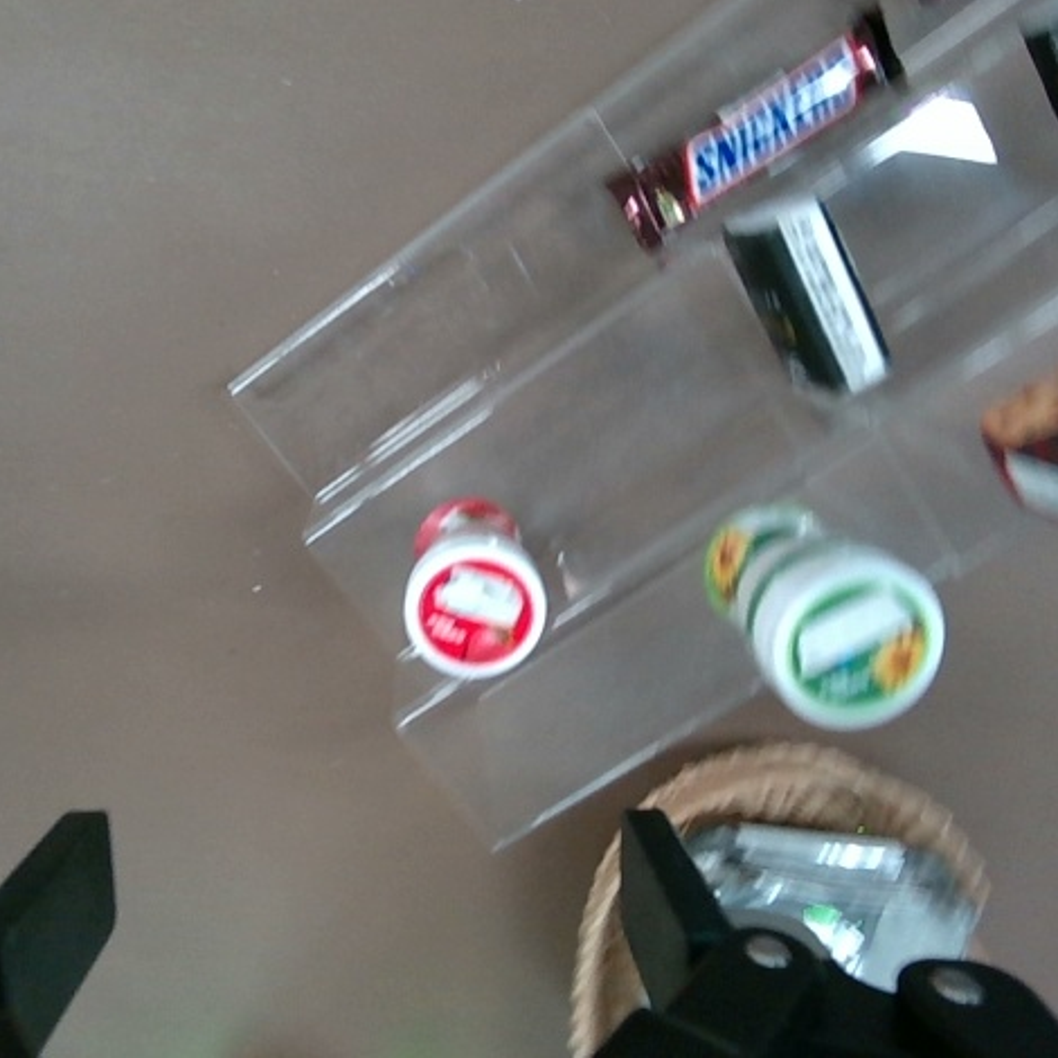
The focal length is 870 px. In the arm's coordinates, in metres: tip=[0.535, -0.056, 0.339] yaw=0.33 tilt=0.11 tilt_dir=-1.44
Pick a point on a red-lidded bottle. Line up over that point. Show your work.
Red-lidded bottle: at (473, 590)
Going straight down, the gripper lands at: (423, 466)
Error right in the image: about 0.024 m
Error up in the image: about -0.018 m
Image right, in the arm's axes = (cos(yaw), sin(yaw)) = (cos(0.33), sin(0.33)) = (0.946, 0.324)
Image up, in the arm's axes = (-sin(yaw), cos(yaw)) = (-0.324, 0.946)
Move = error right * image right + error up * image up = 0.024 * (0.946, 0.324) + (-0.018) * (-0.324, 0.946) = (0.029, -0.009) m
New position = tip + move = (0.535, -0.056) + (0.029, -0.009) = (0.564, -0.065) m
Length of the move = sqrt(0.029^2 + (-0.009)^2) = 0.030 m
Lined up to begin with (within 0.02 m)? 0.030 >= 0.02, so no
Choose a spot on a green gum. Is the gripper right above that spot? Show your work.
Green gum: at (849, 629)
Going straight down, the gripper lands at: (423, 466)
Error right in the image: about 0.139 m
Error up in the image: about -0.013 m
Image right, in the arm's axes = (cos(yaw), sin(yaw)) = (cos(0.33), sin(0.33)) = (0.946, 0.324)
Image up, in the arm's axes = (-sin(yaw), cos(yaw)) = (-0.324, 0.946)
Move = error right * image right + error up * image up = 0.139 * (0.946, 0.324) + (-0.013) * (-0.324, 0.946) = (0.136, 0.033) m
New position = tip + move = (0.535, -0.056) + (0.136, 0.033) = (0.671, -0.023) m
Length of the move = sqrt(0.136^2 + 0.033^2) = 0.140 m
Lined up (within 0.02 m)? 0.140 >= 0.02, so no
